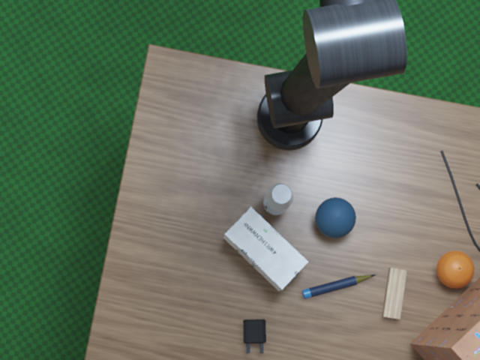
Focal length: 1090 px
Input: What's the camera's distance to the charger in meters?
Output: 1.77
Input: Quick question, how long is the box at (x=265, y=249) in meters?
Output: 0.12
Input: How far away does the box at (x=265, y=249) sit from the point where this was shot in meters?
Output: 1.72
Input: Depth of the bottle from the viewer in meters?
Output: 1.69
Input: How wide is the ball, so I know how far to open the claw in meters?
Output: 0.07
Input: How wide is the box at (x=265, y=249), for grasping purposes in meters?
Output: 0.06
